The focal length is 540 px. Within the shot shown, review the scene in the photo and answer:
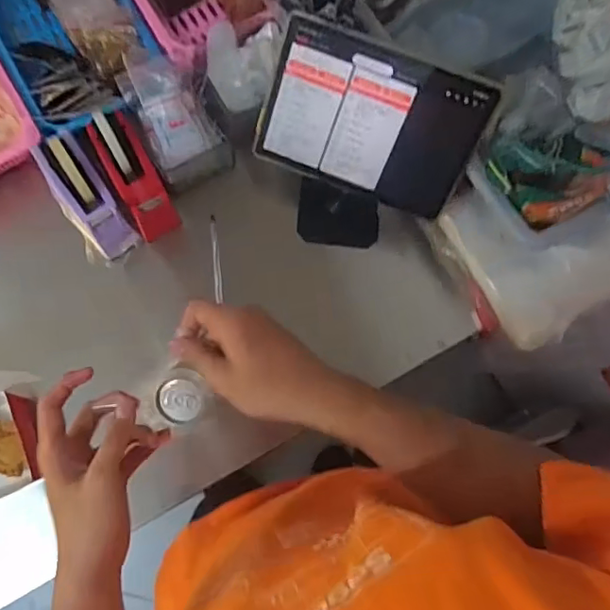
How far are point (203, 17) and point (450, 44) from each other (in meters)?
0.358

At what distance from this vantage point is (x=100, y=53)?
77.3cm

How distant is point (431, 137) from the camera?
26.66 inches

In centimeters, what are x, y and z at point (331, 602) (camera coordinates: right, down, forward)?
(1.4, 16.2, 28.3)

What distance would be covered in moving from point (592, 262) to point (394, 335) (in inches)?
11.73

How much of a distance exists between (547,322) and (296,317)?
0.385 m

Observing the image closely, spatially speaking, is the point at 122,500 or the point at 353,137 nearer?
the point at 122,500

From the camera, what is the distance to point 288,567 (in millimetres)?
345

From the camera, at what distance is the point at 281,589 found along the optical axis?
32.4 cm

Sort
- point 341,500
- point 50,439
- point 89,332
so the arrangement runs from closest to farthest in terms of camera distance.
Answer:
point 50,439, point 341,500, point 89,332

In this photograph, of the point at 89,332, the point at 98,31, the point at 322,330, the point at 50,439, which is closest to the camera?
the point at 50,439

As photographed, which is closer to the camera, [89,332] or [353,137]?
[353,137]

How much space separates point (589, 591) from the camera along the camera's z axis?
22.9cm

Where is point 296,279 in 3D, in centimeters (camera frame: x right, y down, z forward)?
(-1.8, -4.0, 92.1)

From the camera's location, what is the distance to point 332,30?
641 millimetres

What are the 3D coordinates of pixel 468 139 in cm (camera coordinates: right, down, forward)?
(19.1, -19.4, 67.9)

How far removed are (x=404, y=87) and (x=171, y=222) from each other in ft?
1.098

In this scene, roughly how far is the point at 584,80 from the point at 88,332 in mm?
748

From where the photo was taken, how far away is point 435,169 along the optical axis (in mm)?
699

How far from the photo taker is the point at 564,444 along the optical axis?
1289 millimetres

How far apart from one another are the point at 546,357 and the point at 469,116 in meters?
0.753

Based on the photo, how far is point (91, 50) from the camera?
2.533 ft

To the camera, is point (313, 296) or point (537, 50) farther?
point (313, 296)
